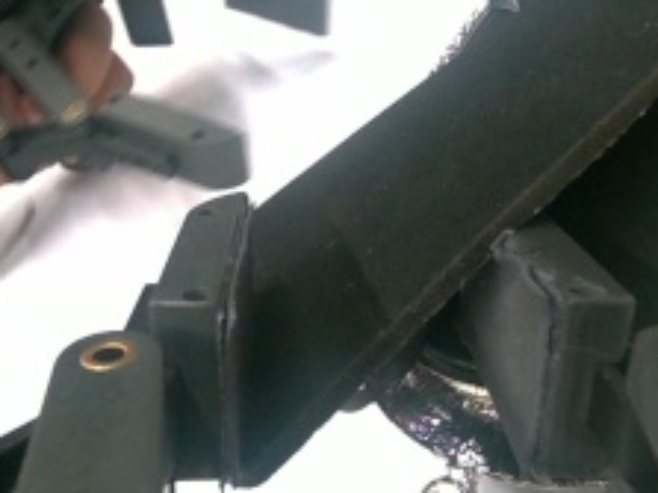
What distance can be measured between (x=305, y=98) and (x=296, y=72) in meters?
0.018

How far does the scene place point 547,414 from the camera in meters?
0.076

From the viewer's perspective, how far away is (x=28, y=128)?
0.583 feet

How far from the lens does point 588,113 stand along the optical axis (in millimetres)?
93

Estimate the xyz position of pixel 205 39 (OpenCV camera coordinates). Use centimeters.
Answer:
(-5.8, -9.6, 29.0)

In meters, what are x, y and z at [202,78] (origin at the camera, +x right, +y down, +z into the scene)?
(-0.055, -0.073, 0.270)

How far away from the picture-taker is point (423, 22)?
0.192m

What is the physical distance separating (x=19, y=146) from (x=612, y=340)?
0.534 feet

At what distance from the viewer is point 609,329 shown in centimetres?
7.2

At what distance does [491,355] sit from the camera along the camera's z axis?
0.291 feet

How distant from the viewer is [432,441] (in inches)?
4.08

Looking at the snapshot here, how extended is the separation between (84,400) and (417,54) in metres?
0.151

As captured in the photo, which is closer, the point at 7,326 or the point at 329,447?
the point at 329,447

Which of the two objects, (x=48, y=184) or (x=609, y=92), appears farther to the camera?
(x=48, y=184)

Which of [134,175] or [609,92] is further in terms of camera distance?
[134,175]

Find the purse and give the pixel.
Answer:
(565, 87)

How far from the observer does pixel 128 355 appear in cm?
6.8

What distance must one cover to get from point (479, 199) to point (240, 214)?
0.115 ft
